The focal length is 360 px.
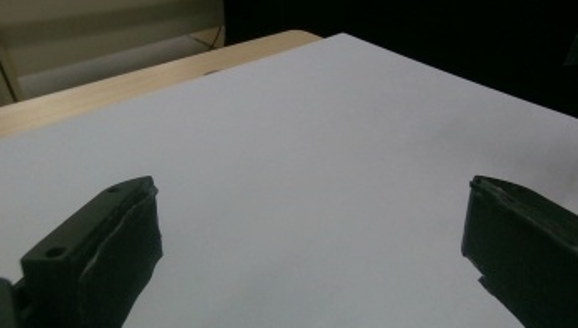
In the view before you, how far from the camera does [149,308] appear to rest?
20.9 centimetres

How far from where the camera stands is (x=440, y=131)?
0.402 m

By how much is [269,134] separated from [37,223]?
20.8 cm

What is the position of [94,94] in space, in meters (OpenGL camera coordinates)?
(-0.240, 0.085, -0.438)

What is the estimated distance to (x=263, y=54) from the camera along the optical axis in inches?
22.68

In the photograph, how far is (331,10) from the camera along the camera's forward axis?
41.02 inches

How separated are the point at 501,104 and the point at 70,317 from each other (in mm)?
518

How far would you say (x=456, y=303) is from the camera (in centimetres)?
23.7

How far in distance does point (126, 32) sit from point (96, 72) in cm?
21.5

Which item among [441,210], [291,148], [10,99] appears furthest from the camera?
[10,99]

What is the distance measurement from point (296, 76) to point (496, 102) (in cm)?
25.6

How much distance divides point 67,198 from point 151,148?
0.272 ft

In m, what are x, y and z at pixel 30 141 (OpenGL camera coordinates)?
(-0.231, 0.020, -0.314)

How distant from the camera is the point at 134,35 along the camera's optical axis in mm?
1496

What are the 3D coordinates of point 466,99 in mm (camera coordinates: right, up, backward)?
(225, 81, -467)

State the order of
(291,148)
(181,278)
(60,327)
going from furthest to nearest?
(291,148) > (181,278) > (60,327)

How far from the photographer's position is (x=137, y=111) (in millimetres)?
371

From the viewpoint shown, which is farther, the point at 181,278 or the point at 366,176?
the point at 366,176

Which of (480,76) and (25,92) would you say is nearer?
(480,76)

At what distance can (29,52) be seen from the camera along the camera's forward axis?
4.055 ft

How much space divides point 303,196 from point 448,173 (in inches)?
5.77

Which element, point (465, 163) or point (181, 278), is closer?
point (181, 278)

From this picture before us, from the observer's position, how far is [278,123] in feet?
1.248
